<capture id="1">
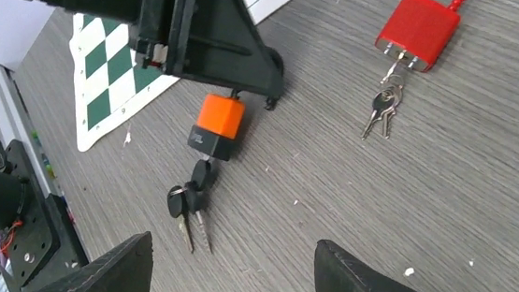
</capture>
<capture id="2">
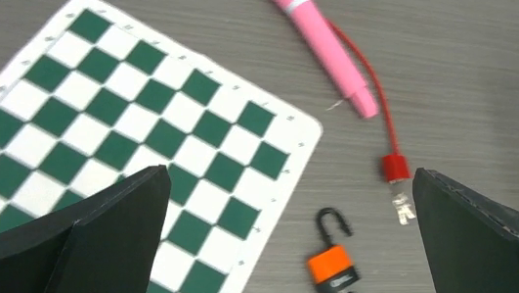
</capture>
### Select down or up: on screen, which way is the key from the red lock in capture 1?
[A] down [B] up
A

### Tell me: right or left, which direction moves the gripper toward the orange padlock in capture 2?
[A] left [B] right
B

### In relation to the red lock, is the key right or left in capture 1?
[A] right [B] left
B

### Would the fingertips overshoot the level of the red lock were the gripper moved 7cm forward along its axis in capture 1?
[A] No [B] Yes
A

